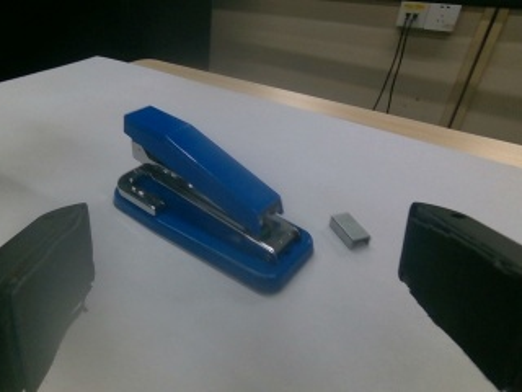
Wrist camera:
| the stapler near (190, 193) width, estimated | 0.06m |
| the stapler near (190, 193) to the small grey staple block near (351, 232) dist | 0.10m |
